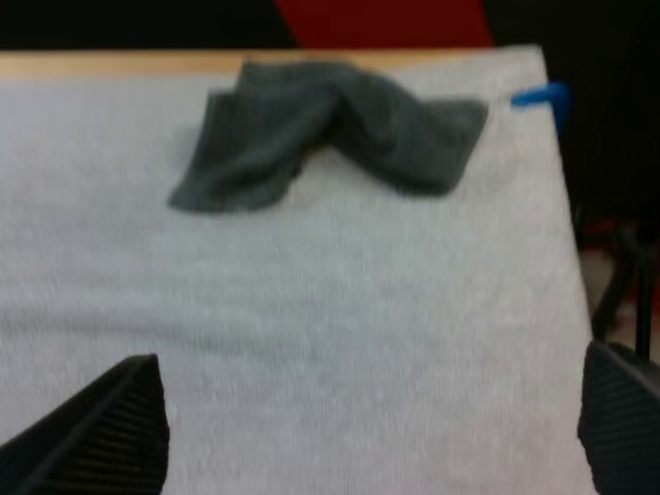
Seen from the camera, the crumpled towel near (321, 129) lies at a depth of 558 mm.
The distance between the lens and pixel (449, 336) is 478 mm.
Pixel (206, 140) lies at a distance from the crumpled towel near (321, 129) of about 104 mm.
The depth of pixel (531, 34) is 892 mm.
Of pixel (207, 300) and pixel (501, 144), the lower depth value goes to pixel (207, 300).
Seen from the camera, pixel (632, 26) lies at a depth of 848 mm.
The depth of pixel (206, 140) is 566 mm.
Relative to the camera, pixel (81, 207) sits at a depth of 564 mm.
